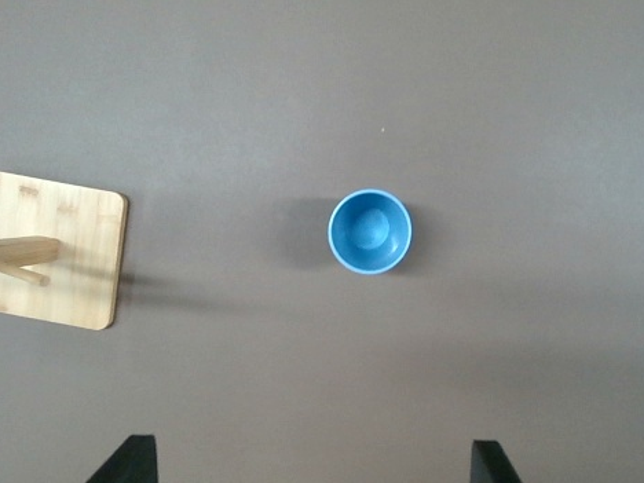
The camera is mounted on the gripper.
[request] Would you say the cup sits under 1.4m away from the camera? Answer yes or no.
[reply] Yes.
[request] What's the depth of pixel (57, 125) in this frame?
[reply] About 0.621m.
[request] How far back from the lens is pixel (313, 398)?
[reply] About 0.620m.
